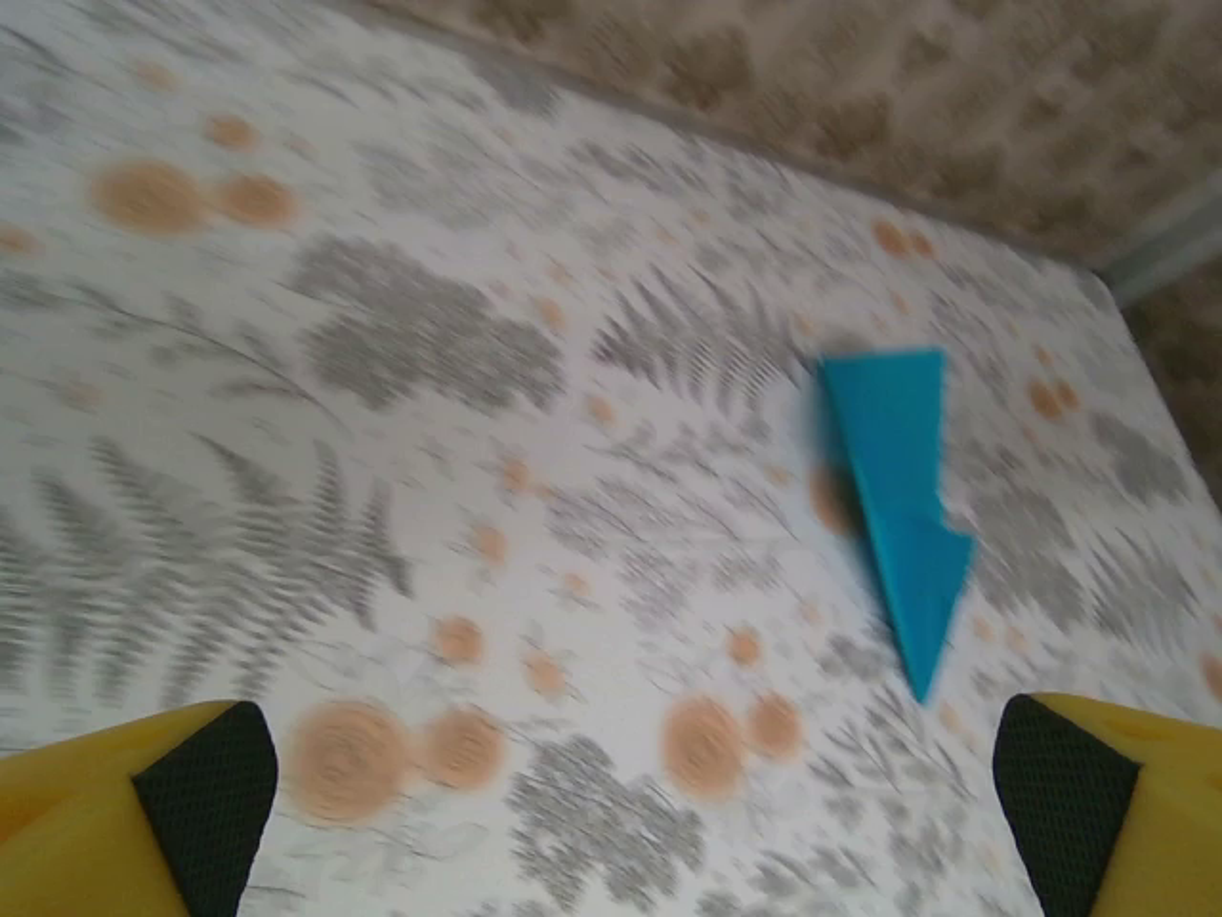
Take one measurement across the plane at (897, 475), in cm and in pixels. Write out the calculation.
Physical size ~ 19.7 cm
Edges: (878, 351), (931, 691)
Size in pixels = sqrt((931 - 878)**2 + (691 - 351)**2) = 344 px
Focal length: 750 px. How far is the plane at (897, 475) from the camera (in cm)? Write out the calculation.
Distance = focal length * physical size / size in pixels = 750 * 19.7 / 344 = 43.0 cm
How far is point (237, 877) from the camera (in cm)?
8.7
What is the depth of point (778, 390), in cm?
44.3
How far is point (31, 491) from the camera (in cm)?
24.3
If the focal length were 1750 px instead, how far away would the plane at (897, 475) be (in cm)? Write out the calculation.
Distance = focal length * physical size / size in pixels = 1750 * 19.7 / 344 = 100.2 cm
